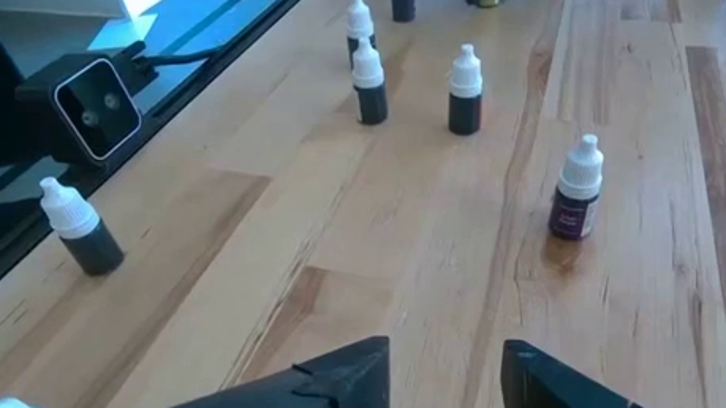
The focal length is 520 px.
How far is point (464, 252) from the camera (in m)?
0.236
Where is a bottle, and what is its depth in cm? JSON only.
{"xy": [75, 222], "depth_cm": 21.7}
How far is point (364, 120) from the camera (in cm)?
30.9
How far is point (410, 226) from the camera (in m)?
0.249
